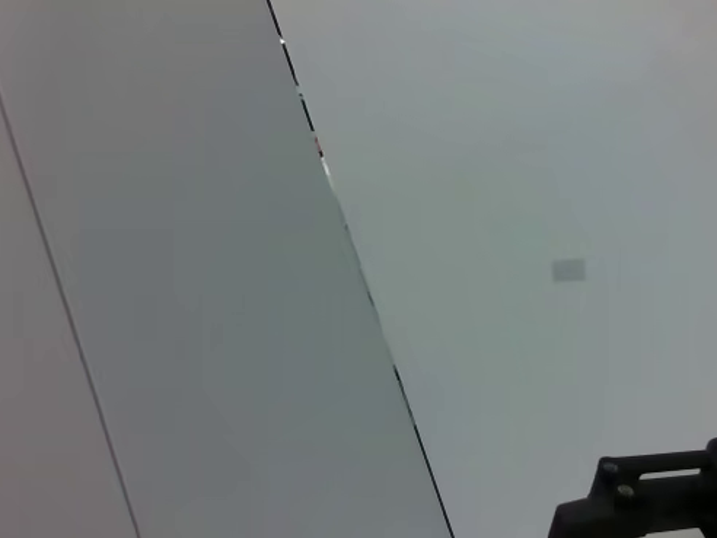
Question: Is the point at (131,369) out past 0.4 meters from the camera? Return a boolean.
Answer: true

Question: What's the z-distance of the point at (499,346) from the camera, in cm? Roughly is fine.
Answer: 88

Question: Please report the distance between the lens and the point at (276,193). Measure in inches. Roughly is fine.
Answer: 33

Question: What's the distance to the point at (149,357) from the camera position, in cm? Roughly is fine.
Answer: 61

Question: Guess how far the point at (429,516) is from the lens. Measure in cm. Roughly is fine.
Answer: 88

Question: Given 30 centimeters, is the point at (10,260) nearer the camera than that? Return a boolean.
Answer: false

